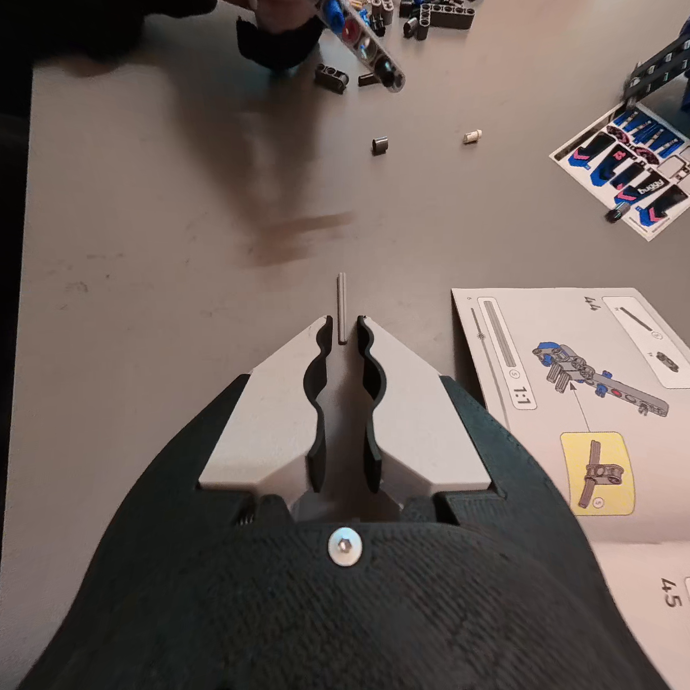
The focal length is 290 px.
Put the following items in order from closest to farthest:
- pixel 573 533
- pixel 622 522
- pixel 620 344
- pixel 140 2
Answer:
pixel 573 533 < pixel 622 522 < pixel 620 344 < pixel 140 2

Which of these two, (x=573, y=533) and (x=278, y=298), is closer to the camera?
(x=573, y=533)

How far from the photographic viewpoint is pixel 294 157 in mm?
183

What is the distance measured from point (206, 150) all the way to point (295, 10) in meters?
0.09

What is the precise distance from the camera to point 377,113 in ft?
0.63

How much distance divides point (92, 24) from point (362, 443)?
1.002 feet

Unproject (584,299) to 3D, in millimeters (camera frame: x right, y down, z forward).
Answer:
(130, -25, 157)

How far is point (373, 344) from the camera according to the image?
0.358 ft

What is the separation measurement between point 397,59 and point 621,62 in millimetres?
161

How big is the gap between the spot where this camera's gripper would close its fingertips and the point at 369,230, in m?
0.06

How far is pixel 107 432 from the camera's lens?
0.14 metres

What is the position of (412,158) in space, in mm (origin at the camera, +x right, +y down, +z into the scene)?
(43, -119, 184)

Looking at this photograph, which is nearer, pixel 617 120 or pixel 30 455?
pixel 30 455

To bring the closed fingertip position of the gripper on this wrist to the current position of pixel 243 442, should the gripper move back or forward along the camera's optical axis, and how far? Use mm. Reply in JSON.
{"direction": "back", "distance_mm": 81}

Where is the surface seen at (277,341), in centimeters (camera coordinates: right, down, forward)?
(-3.5, -0.2, 15.3)

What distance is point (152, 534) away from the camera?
0.178ft

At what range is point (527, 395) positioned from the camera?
0.13 m

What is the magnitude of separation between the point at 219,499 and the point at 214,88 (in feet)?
0.83

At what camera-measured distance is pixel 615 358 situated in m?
0.14

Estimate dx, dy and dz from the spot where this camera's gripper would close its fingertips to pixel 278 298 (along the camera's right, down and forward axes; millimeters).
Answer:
(-37, -11, 6)

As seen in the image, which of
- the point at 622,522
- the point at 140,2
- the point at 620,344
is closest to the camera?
the point at 622,522

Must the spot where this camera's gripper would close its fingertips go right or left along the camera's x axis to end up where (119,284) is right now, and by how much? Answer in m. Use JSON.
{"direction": "left", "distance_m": 0.124}

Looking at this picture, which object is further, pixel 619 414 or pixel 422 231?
pixel 422 231

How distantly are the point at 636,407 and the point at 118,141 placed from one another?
12.47 inches

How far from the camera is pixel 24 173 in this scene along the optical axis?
0.600ft

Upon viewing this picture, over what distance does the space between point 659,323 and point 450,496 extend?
169mm

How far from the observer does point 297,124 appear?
0.623 ft
